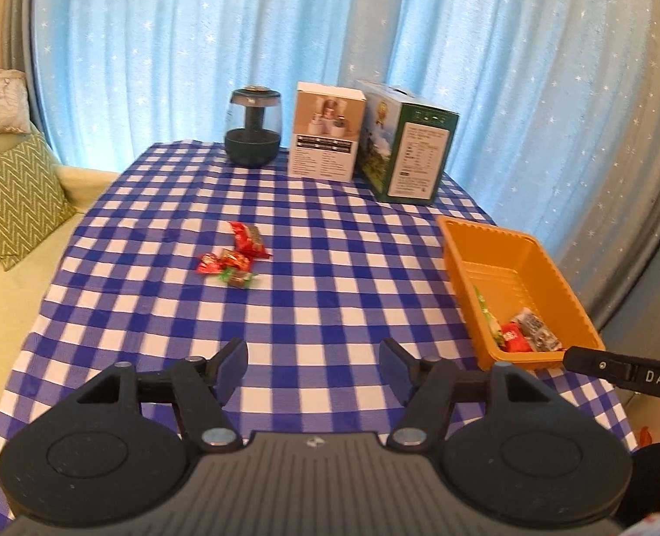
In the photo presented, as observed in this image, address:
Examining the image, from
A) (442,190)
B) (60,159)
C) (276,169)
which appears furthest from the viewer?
(60,159)

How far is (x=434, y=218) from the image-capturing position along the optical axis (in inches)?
24.06

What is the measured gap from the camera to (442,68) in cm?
69.8

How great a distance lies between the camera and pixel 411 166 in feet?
1.91

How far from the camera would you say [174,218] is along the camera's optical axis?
0.47m

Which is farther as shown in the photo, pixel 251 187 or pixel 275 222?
pixel 251 187

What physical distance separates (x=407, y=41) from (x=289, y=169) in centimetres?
52.2

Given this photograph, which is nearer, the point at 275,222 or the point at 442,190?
the point at 275,222

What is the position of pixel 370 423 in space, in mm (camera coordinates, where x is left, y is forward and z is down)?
(-40, 287, 149)

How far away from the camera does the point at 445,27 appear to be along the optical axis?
24.80 inches

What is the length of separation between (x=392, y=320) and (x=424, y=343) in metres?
0.05

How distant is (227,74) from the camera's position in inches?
30.97

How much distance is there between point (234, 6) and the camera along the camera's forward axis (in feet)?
2.14

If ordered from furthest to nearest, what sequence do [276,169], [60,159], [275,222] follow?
1. [60,159]
2. [276,169]
3. [275,222]

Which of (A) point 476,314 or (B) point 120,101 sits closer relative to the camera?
(A) point 476,314

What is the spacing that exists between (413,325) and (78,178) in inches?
47.85

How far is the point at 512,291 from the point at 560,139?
0.65 metres

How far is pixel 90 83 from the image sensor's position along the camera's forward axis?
804 millimetres

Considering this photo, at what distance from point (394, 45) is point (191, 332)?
86.0 centimetres

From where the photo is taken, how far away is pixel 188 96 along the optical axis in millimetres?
850

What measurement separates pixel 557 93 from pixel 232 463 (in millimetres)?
1075

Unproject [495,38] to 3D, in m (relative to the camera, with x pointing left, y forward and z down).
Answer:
(-0.484, 0.666, -0.647)

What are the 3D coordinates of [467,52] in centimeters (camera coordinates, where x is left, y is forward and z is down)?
(-36.5, 65.5, -55.8)
